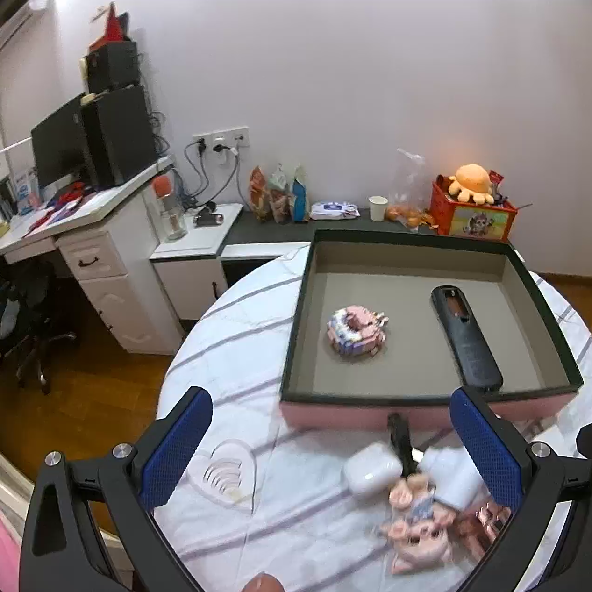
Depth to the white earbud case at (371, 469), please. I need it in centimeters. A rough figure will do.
19 centimeters.
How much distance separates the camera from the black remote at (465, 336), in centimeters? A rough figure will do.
29 centimeters.
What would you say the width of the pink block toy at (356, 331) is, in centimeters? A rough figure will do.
6 centimeters.
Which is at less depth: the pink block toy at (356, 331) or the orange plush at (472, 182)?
The pink block toy.
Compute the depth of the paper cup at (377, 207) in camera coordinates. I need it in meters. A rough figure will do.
1.09 meters.
